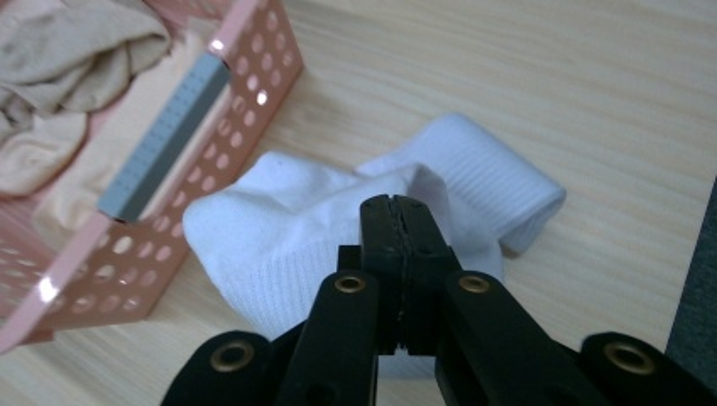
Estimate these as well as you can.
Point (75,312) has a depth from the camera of 16.2 cm.
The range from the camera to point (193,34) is 24.7 cm.
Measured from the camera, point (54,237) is 22.1 cm away.
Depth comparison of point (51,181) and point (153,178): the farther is point (51,181).
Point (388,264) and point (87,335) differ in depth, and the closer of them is point (388,264).
